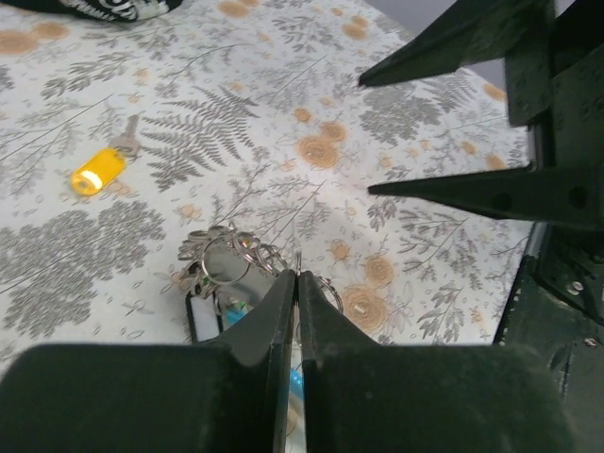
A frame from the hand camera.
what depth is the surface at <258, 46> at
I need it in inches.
17.9in.
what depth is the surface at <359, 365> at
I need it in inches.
1.3in.
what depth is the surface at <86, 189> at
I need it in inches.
11.0in.
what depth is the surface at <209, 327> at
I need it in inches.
10.0in.
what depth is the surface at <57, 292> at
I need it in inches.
9.4in.
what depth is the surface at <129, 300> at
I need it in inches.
9.8in.
